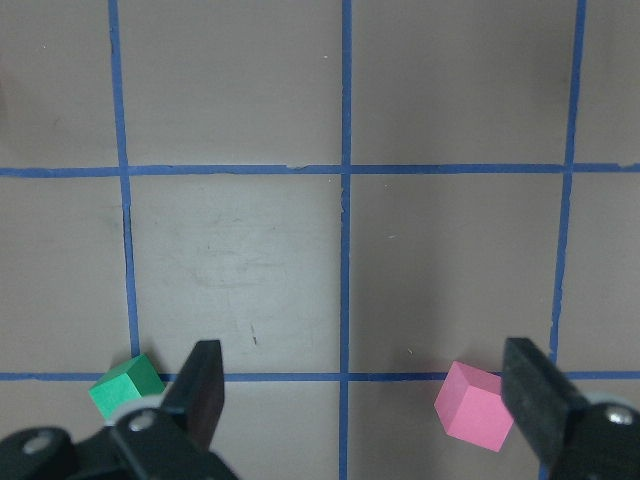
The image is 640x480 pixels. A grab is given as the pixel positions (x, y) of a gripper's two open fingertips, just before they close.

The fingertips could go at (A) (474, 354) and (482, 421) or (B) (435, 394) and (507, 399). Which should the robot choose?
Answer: B

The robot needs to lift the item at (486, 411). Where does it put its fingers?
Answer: [[437, 394], [511, 413]]

